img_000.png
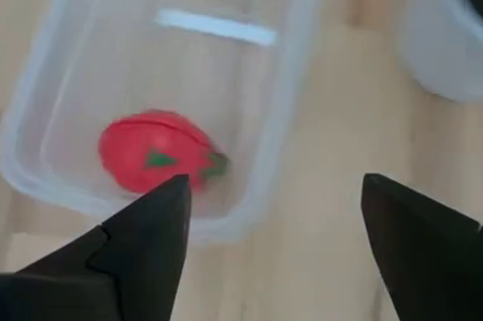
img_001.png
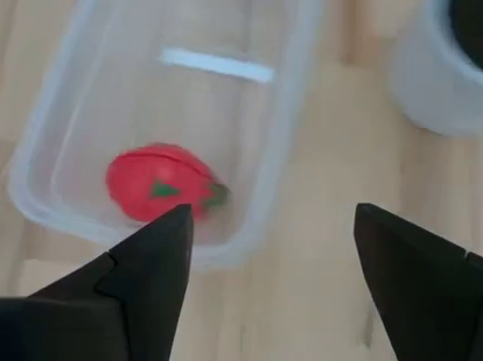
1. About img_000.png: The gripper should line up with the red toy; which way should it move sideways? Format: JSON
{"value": "left"}
